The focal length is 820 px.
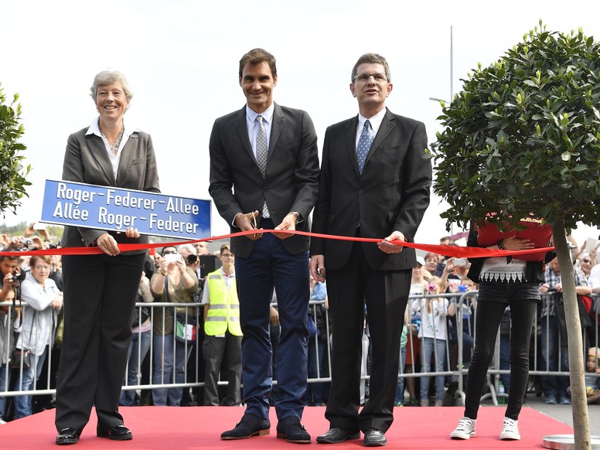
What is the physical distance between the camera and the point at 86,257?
533cm

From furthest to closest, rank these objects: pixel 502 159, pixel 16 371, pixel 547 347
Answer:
pixel 547 347
pixel 16 371
pixel 502 159

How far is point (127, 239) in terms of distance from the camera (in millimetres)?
5434

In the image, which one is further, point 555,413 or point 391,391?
point 555,413

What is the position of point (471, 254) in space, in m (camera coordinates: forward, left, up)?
(5.56, -1.15, -0.20)

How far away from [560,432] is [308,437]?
1887mm

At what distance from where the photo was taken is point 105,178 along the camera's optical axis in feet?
17.7

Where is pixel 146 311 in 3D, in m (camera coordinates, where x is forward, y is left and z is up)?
(9.59, 1.79, -1.01)

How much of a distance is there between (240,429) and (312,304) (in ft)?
16.4

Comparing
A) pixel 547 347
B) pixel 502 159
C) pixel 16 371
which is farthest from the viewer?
pixel 547 347

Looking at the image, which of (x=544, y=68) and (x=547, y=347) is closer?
(x=544, y=68)

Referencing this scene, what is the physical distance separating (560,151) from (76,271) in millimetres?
3070

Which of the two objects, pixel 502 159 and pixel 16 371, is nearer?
pixel 502 159

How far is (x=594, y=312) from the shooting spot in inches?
415

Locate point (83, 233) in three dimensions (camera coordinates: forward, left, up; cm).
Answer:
(530, 140, -5)

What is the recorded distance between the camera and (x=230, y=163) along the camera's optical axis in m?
5.49

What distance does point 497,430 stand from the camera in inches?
235

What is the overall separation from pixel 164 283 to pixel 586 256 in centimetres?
559

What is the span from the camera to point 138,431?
581 cm

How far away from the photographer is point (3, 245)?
10.5 m

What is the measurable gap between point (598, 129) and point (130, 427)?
379 centimetres

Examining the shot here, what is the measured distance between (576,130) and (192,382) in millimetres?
6524

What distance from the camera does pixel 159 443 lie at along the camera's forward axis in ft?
17.4
